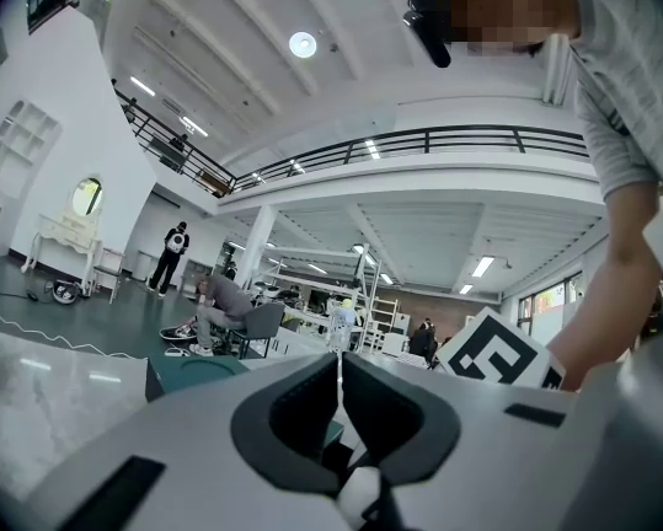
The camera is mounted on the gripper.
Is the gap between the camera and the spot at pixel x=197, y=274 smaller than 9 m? yes
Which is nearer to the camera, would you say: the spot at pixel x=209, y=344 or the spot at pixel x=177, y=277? the spot at pixel x=209, y=344
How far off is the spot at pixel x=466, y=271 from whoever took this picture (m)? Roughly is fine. 4.0 m
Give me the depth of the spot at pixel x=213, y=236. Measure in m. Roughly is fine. 5.6 m
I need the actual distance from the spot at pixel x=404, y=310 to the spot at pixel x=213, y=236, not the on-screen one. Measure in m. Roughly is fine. 7.0 m
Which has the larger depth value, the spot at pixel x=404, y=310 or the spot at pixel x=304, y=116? the spot at pixel x=404, y=310
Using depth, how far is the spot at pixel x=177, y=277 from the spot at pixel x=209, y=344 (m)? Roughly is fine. 4.5 m
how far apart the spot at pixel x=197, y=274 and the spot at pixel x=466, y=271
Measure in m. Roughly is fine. 7.9 m
